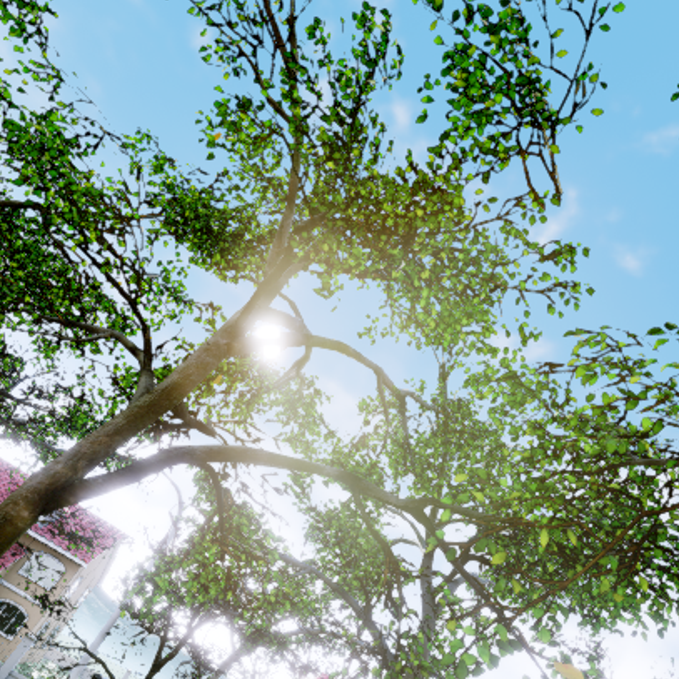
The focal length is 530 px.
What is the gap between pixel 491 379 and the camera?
915cm

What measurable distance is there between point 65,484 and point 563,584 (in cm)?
587

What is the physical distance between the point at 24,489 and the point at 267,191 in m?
8.34

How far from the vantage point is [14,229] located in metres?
16.1

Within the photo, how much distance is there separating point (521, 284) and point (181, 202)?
7454 mm

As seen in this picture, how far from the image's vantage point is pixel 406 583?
788 cm

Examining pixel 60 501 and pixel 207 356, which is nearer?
pixel 60 501

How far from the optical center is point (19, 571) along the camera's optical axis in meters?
31.0

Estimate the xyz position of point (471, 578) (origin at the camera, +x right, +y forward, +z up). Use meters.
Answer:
(1.84, 7.13, -3.35)

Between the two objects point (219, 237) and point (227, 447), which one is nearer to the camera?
point (227, 447)

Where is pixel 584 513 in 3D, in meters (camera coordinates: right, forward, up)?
(3.43, 7.20, -2.45)

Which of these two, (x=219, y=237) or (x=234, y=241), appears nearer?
(x=219, y=237)

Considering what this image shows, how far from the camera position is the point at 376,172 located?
779 centimetres

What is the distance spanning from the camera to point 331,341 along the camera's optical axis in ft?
34.4

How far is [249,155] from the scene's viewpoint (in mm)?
11953

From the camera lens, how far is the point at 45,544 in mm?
32144

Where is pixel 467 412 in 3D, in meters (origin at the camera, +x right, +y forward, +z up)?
(3.42, 13.99, -2.01)

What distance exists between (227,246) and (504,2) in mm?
7060

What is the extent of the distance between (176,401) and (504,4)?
6470mm

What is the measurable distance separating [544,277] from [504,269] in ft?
2.72

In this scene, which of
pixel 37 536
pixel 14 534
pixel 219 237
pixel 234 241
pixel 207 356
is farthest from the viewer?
pixel 37 536

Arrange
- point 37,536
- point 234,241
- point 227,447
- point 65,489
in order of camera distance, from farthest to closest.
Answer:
point 37,536 > point 234,241 > point 227,447 > point 65,489
